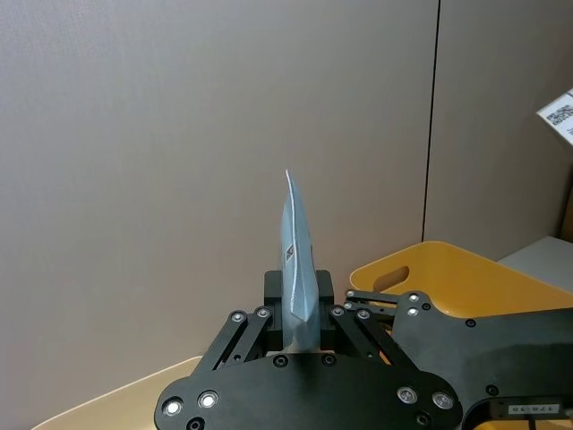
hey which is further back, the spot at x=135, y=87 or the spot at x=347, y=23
spot at x=347, y=23
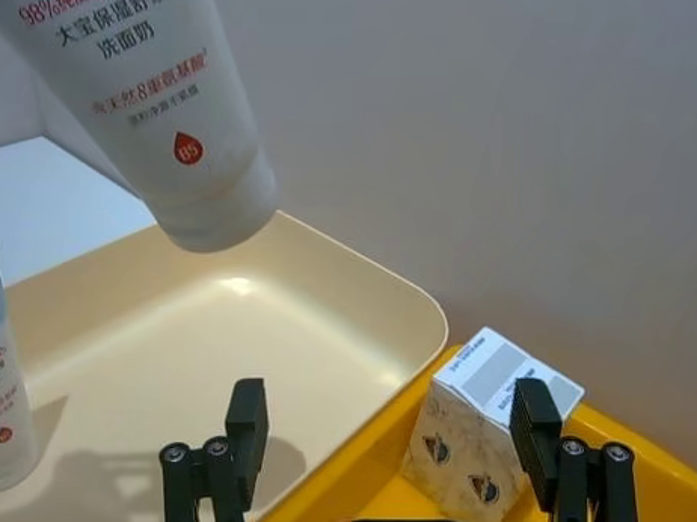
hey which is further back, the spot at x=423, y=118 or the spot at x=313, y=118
spot at x=313, y=118
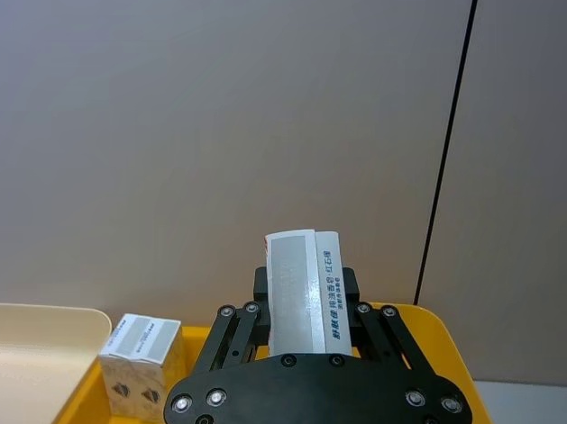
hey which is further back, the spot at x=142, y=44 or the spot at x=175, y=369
spot at x=175, y=369
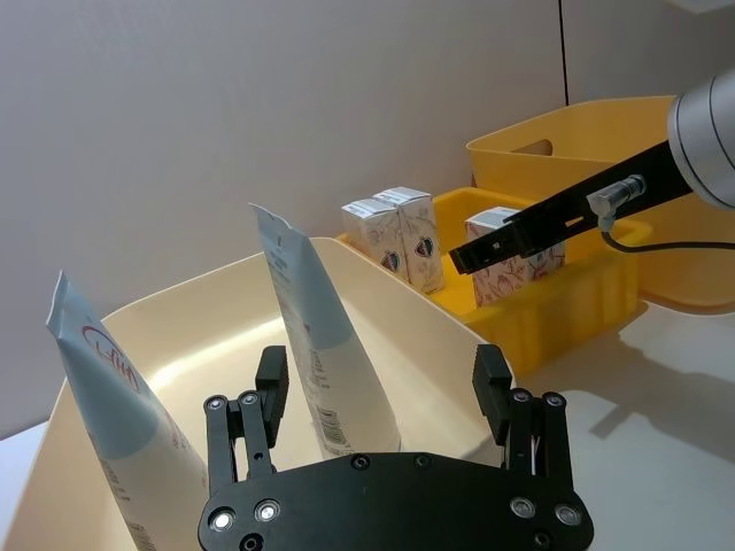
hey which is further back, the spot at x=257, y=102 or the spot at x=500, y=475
spot at x=257, y=102
